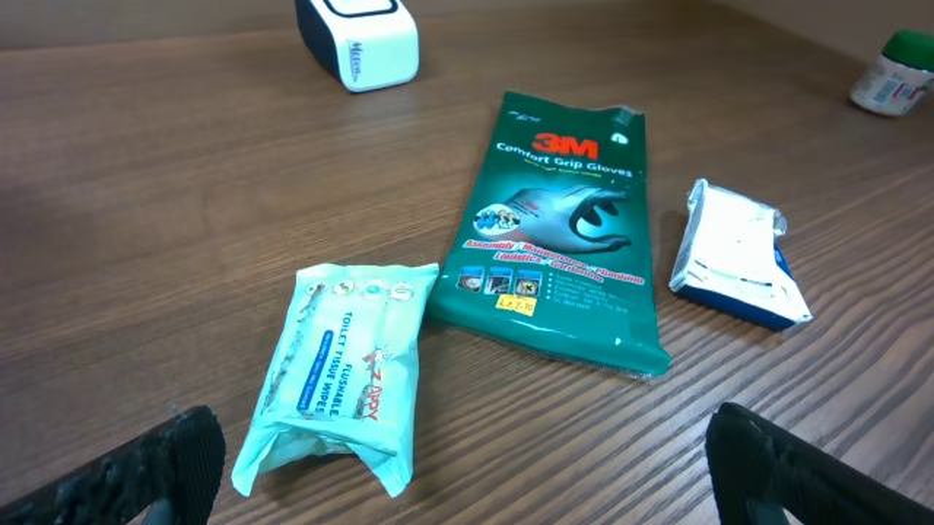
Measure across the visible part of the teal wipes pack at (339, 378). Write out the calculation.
Physical size ≈ 6.6 cm
Edges: (268, 369), (414, 388)
Size in the image = sqrt((414 - 268)^2 + (388 - 369)^2) = 147 px
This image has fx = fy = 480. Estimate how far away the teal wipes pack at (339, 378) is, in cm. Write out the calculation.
Distance from the camera = focal length * physical size / size in the image = 480 * 6.6 / 147 = 21.6 cm
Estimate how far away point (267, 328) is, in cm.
26.1
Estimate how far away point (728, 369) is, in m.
0.280
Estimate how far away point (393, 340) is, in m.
0.228
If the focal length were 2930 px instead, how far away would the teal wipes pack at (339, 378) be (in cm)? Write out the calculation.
Distance from the camera = focal length * physical size / size in the image = 2930 * 6.6 / 147 = 131.6 cm
